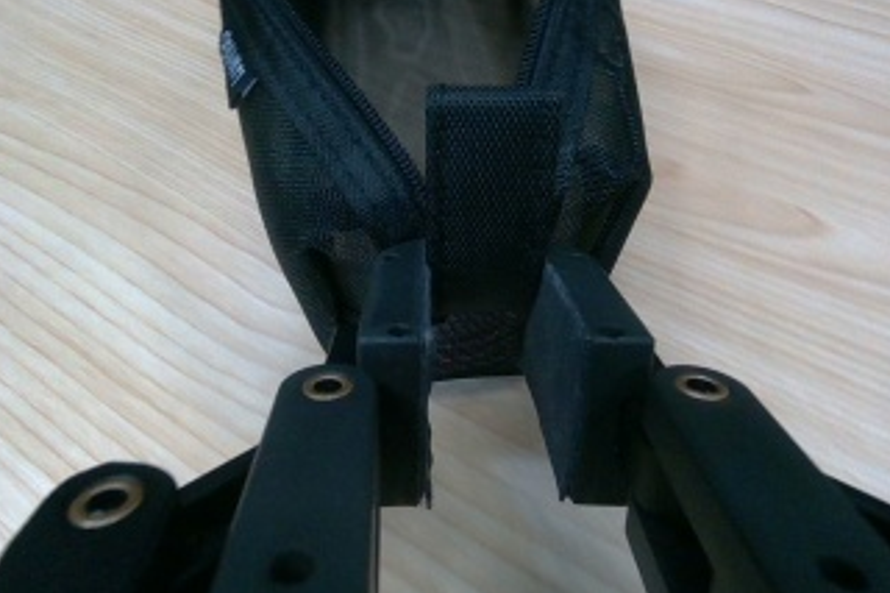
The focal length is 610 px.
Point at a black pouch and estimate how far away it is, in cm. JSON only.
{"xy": [438, 148], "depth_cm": 8.2}
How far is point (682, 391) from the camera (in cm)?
7.0
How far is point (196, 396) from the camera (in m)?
0.149
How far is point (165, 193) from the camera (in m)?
0.192
